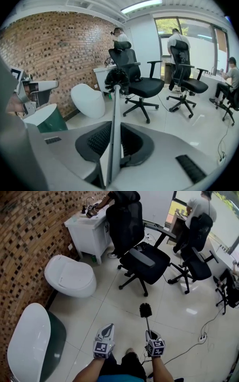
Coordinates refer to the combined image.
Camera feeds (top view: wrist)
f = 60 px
the surface at 67,49 camera range = 754 mm
camera-nearest of the surface at 132,70 and the surface at 124,108 = The surface at 132,70
the surface at 133,49 to the surface at 103,102 depth separation = 1103 mm
direct distance the surface at 103,102–the surface at 133,49 = 2534 mm
real distance the surface at 163,61 to the surface at 124,108 = 2465 mm
camera depth of the surface at 143,87 = 662 mm
the surface at 67,49 → the surface at 143,87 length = 1560 mm
depth reading for the surface at 163,61 = 1937 mm
